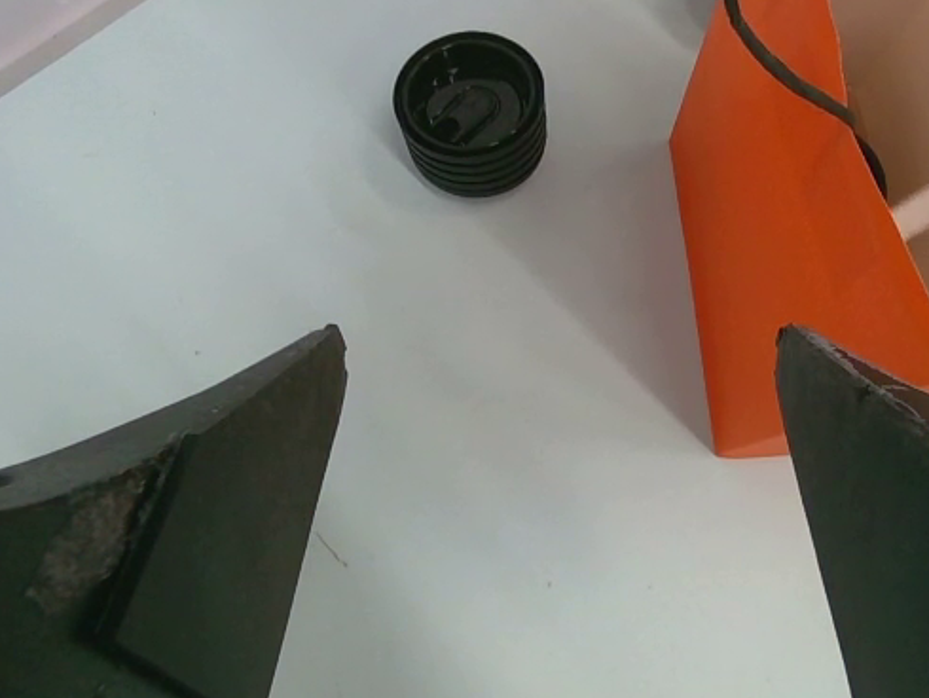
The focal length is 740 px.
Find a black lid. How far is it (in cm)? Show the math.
Location: (469, 90)
Endpoints: (464, 32), (475, 195)
Apparent size = √((475 - 464)² + (195 - 32)²) = 163 px
True size ≈ 10.0 cm
Distance from the camera = focal length · true size / apparent size = 740 · 10.0 / 163 = 45.4 cm
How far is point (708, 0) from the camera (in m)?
0.546
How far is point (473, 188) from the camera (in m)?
0.465
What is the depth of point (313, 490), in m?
0.132
